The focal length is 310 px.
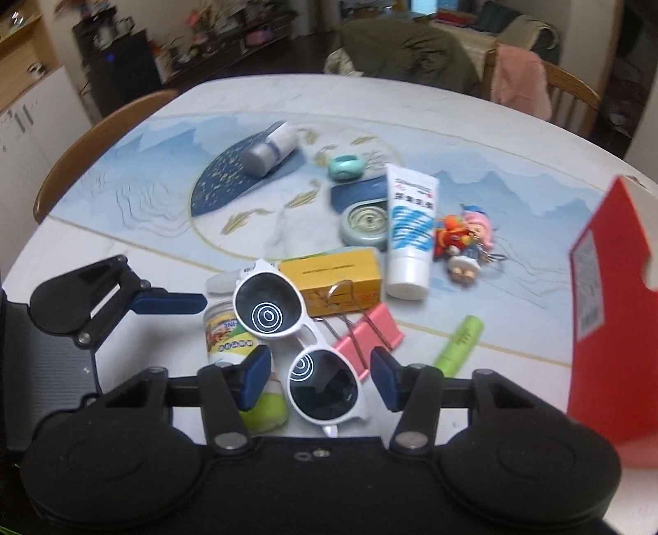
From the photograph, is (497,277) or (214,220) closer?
(497,277)

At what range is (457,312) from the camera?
0.726 feet

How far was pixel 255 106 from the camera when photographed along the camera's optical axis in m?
0.450

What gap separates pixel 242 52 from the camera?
2612mm

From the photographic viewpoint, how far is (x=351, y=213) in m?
0.268

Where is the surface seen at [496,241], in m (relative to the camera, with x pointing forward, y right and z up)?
(0.255, 0.163, 0.038)

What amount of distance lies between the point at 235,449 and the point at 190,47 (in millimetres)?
3372

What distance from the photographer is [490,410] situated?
0.064 m

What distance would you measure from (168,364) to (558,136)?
639mm

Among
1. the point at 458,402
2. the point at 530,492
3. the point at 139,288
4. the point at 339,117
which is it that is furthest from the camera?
the point at 339,117

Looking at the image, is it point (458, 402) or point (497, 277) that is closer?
point (458, 402)

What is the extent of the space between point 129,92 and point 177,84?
573 mm

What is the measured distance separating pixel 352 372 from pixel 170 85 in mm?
2790

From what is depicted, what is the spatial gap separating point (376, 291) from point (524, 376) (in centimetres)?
13.3

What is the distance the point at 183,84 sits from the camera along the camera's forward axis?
2085mm

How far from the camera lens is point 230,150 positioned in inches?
14.69

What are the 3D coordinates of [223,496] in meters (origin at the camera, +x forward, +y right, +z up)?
(0.041, -0.017, -0.037)

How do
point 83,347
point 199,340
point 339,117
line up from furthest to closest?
1. point 339,117
2. point 199,340
3. point 83,347

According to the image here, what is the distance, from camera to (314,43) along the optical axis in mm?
3081

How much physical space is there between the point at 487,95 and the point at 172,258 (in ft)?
3.497

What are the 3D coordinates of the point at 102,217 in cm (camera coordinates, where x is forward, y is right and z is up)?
(33.3, -30.2, 8.7)

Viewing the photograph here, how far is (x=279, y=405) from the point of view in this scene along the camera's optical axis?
0.165m
